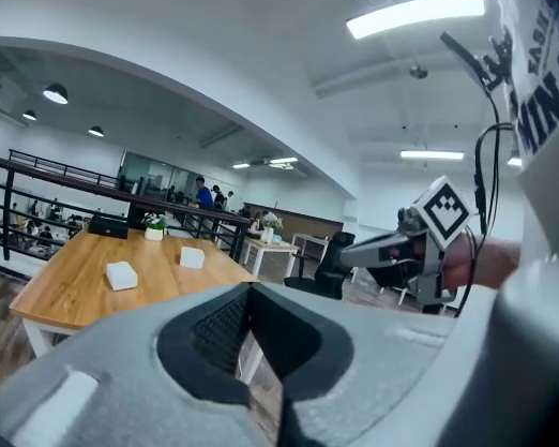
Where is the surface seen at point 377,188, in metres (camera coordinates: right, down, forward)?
(2.750, -0.918, 4.225)

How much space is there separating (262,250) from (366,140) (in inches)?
137.34

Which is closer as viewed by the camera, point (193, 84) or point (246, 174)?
point (193, 84)

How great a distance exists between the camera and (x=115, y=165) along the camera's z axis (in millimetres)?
3741

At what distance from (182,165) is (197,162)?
24.78 inches

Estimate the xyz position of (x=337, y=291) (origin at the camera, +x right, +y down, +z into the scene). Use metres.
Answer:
(0.619, 0.708, 1.658)

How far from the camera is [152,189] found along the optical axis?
4.973 metres

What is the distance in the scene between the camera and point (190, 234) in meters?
3.465

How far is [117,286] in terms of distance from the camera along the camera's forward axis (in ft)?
1.212

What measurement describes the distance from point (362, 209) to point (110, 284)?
5.075 m

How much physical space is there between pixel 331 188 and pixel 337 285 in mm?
4070

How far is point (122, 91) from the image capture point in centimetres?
227.8

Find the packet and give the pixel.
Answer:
[121, 274]

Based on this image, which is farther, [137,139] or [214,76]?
[137,139]

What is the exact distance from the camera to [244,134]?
14.919 feet

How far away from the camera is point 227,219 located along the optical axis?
177.6 centimetres

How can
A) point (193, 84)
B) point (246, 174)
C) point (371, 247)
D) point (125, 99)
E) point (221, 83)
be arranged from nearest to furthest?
point (371, 247) → point (193, 84) → point (221, 83) → point (125, 99) → point (246, 174)

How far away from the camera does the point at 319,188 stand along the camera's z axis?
5.363 metres
